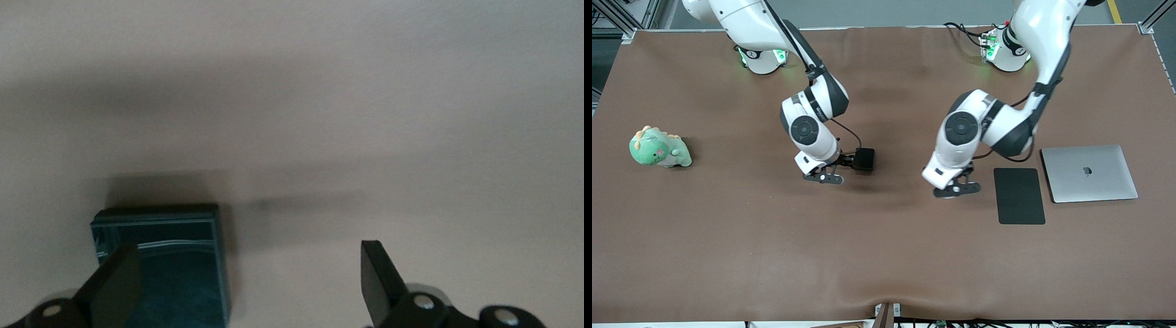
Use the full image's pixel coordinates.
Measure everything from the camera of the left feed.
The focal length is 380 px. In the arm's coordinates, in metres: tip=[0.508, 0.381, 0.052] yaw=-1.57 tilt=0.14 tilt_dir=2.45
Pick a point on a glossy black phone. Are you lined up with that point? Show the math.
Glossy black phone: pixel (171, 271)
Spot straight below the gripper: (263, 193)
Gap right in the picture ≈ -0.052 m
Gap up in the picture ≈ -0.042 m
Picture right, in the arm's axes = (cos(yaw), sin(yaw)) = (cos(-1.57), sin(-1.57)) = (0.001, -1.000)
Picture up, in the arm's axes = (-sin(yaw), cos(yaw)) = (1.000, 0.001)
Move = gap right × picture right + gap up × picture up = -0.052 × (0.001, -1.000) + (-0.042) × (1.000, 0.001) = (-0.042, 0.052) m
New position = tip + move = (0.508, 0.381) + (-0.042, 0.052) = (0.466, 0.433) m
Distance to move = √((-0.042)² + 0.052²) = 0.067 m
Lined up (within 0.02 m)? 0.067 ≥ 0.02, so no
